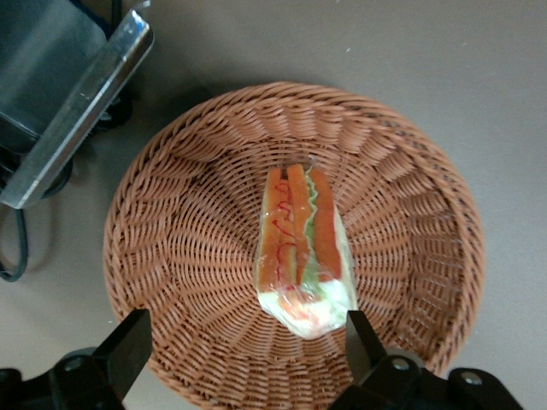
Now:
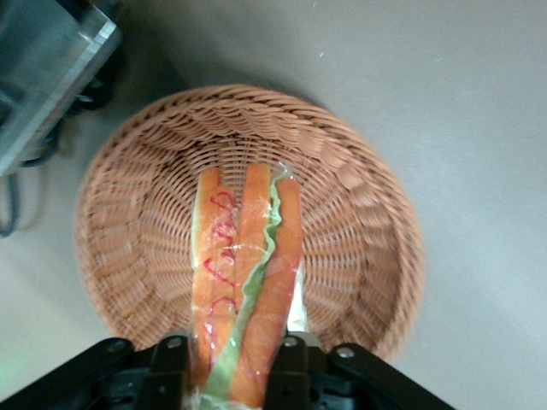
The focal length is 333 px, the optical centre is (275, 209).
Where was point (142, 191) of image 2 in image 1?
[170, 210]
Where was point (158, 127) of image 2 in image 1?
[192, 137]
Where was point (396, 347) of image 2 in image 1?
[462, 337]
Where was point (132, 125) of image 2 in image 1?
[164, 137]
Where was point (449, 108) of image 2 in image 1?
[479, 89]
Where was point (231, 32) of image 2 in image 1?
[254, 36]
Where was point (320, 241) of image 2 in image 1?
[363, 238]
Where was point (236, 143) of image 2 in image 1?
[269, 148]
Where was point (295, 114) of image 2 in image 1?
[342, 105]
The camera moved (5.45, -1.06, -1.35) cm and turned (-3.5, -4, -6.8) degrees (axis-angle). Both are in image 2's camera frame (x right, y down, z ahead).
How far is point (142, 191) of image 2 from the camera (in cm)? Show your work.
Same point in image 1: (170, 210)
Lens distortion: small
Corrected for the turn = (170, 210) rotated by (3.5, 4, 6.8) degrees = (197, 179)
Shift in x = 197 - 142 = 55 px
Pixels from centre = 197 - 275 = -78 px
Depth = (focal length * move right - pixels from centre * move ahead) / shift = (333 * 5.45 - (-78) * (-1.35)) / 55 = (1814.85 - 105.3) / 55 = 1709.55 / 55 = 31.1 cm
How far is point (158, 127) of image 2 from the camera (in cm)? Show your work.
Same point in image 1: (192, 137)
Lens distortion: small
Corrected for the turn = (192, 137) rotated by (3.5, 4, 6.8) degrees = (225, 109)
Shift in x = 225 - 158 = 67 px
Pixels from centre = 225 - 275 = -50 px
Depth = (focal length * move right - pixels from centre * move ahead) / shift = (333 * 5.45 - (-50) * (-1.35)) / 67 = (1814.85 - 67.5) / 67 = 1747.35 / 67 = 26.1 cm
